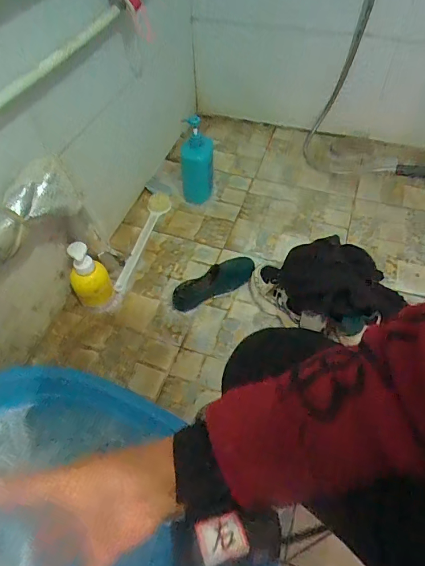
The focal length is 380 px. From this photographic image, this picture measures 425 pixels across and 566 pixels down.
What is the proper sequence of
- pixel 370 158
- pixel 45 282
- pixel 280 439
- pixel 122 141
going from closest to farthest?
pixel 280 439 < pixel 45 282 < pixel 122 141 < pixel 370 158

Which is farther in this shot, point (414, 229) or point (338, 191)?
point (338, 191)

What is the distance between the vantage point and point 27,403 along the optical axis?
0.683 meters

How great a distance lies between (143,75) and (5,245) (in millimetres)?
631

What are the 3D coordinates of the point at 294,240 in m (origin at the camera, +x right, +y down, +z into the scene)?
(0.241, -0.126, 1.118)

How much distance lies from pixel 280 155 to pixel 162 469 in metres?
1.307

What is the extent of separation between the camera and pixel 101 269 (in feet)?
2.848

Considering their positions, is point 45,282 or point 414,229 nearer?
point 45,282

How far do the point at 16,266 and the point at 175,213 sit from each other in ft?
1.817

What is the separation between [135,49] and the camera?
2.928 ft

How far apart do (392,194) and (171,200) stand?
736 millimetres

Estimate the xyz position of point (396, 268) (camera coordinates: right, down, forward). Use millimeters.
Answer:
(506, -40, 1046)

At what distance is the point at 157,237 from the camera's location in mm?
1089

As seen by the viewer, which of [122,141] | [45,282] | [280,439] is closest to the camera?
[280,439]

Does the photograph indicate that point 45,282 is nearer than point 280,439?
No

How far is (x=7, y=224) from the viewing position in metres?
0.581

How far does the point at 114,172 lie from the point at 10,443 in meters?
0.837

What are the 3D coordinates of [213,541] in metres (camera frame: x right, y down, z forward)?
(0.001, 0.159, 0.234)

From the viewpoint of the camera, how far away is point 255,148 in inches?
55.85

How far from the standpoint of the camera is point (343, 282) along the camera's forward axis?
0.780m

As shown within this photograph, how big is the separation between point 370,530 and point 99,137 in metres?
1.140

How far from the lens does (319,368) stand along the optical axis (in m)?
0.266

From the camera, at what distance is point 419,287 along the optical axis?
3.261 ft
